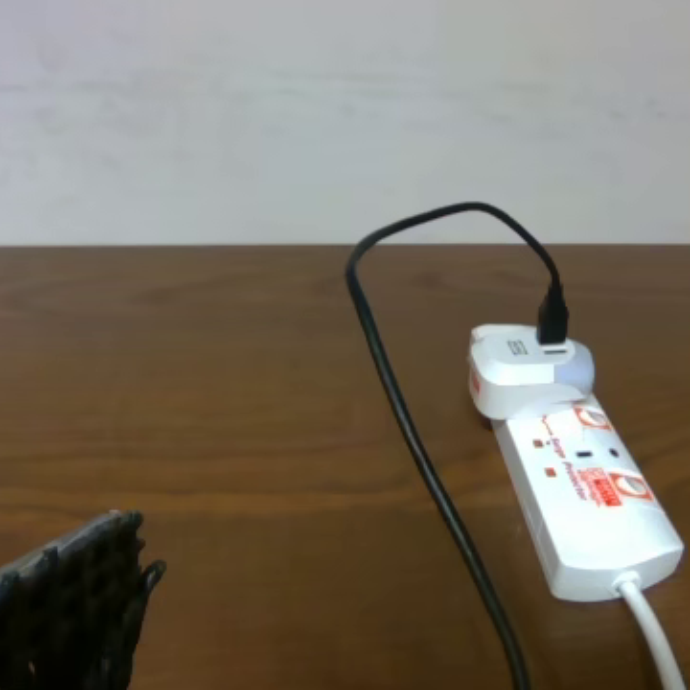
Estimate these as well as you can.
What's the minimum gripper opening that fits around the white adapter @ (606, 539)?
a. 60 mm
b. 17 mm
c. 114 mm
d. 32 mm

a

